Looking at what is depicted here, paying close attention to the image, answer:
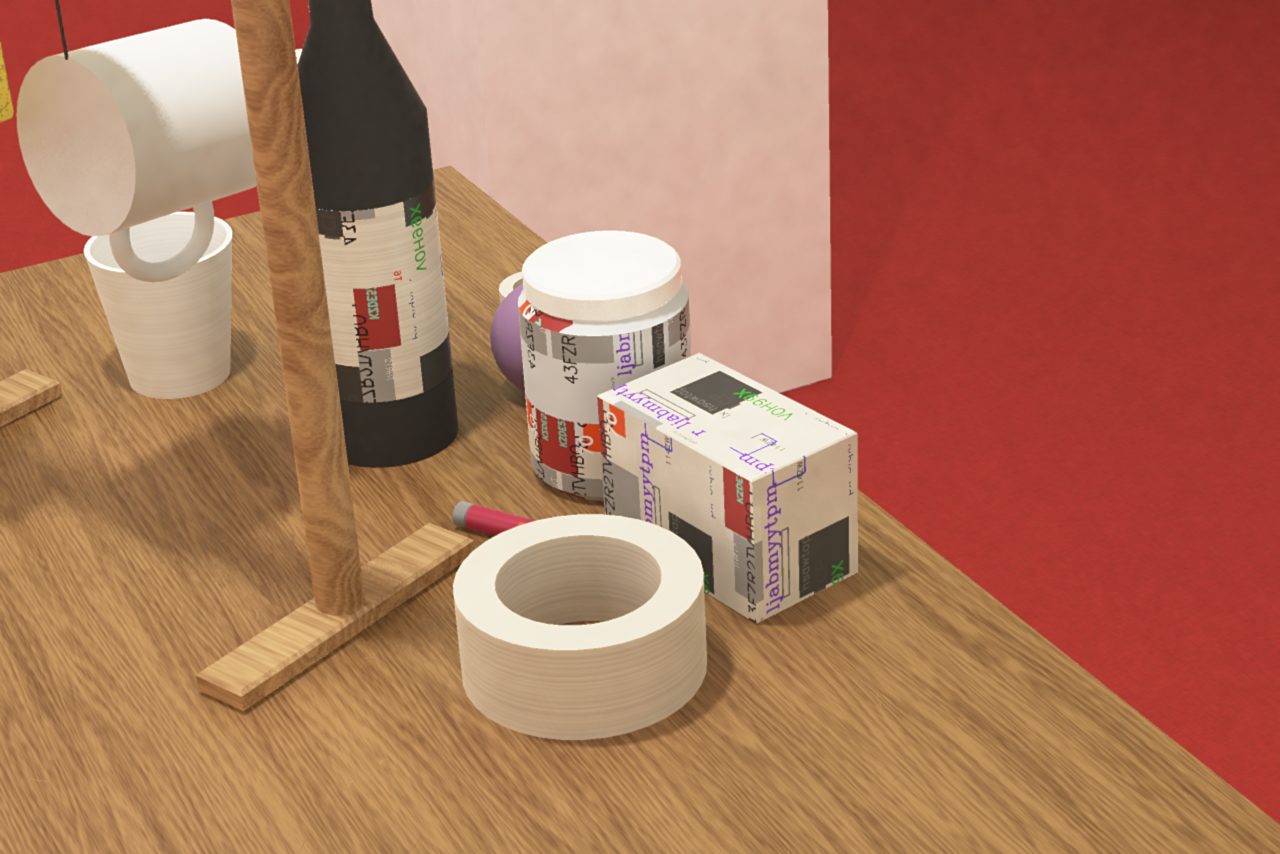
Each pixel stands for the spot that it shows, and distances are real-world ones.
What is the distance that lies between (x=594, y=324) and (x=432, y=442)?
0.478 ft

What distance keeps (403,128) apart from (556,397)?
0.156m

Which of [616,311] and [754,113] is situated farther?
[754,113]

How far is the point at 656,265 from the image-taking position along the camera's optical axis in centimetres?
117.5

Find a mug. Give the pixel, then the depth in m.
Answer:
(139, 136), 1.060 m

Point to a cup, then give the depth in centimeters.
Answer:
(170,315), 129.8 centimeters

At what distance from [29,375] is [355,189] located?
0.928 feet

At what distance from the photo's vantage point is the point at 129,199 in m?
1.071

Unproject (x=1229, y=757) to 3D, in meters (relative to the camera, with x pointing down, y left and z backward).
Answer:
(0.295, -0.526, -2.071)

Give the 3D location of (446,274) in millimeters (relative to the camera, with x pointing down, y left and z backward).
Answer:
(-96, 122, -1461)

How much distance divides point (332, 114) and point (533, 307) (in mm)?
139

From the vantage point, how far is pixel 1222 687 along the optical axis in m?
2.164

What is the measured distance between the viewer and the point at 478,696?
1.045 metres

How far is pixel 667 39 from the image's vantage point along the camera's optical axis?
8.002 ft

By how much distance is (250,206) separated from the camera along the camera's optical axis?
328.2 centimetres

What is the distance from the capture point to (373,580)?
3.698 feet

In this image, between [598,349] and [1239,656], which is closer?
[598,349]

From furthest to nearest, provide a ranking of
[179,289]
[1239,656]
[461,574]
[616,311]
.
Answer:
1. [1239,656]
2. [179,289]
3. [616,311]
4. [461,574]

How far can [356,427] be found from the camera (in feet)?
4.065
